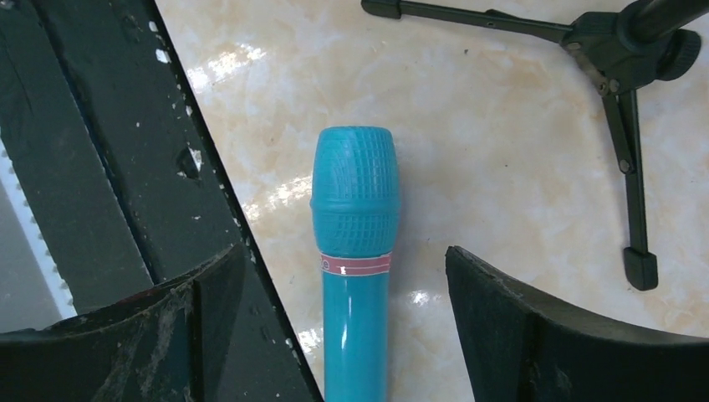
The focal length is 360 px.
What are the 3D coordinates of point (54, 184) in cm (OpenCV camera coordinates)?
(-18.1, -1.1, 21.5)

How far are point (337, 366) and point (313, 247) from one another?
0.216 ft

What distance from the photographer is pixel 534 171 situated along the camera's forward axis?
200 mm

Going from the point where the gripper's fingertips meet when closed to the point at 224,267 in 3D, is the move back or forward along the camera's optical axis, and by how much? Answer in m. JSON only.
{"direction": "back", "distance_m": 0.025}

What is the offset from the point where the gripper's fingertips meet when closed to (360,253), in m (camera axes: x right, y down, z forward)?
(0.007, 0.003, 0.020)

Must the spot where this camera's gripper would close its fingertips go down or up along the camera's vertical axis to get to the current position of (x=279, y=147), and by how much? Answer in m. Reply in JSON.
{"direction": "up", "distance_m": 0.053}

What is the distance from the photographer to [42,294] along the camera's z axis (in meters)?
0.221

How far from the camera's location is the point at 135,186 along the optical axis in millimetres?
216

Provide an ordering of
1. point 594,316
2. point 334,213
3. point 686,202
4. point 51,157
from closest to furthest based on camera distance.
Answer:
point 594,316
point 334,213
point 686,202
point 51,157

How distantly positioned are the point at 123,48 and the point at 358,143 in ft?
0.527

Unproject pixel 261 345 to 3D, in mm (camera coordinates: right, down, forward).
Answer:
(-56, 84, 215)

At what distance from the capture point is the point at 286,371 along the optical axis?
0.703 feet

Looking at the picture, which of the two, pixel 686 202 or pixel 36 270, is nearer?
pixel 686 202

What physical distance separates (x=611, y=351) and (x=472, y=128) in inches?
6.37

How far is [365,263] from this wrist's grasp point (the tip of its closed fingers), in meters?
0.025

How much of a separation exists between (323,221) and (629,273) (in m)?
0.169

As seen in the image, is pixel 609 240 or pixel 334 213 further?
pixel 609 240

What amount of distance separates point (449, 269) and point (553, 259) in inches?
3.63

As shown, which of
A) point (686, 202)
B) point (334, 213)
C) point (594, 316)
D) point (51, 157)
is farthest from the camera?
point (51, 157)

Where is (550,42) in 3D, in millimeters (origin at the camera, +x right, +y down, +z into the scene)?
(107, -88, 196)

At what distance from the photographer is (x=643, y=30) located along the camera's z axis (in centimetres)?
14.7

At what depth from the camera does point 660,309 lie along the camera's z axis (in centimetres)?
19.8

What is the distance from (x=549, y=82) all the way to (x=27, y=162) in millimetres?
308

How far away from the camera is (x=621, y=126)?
17.4 cm

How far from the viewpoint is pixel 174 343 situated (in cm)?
8.9

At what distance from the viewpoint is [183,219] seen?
8.47 inches

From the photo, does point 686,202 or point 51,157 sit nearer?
point 686,202
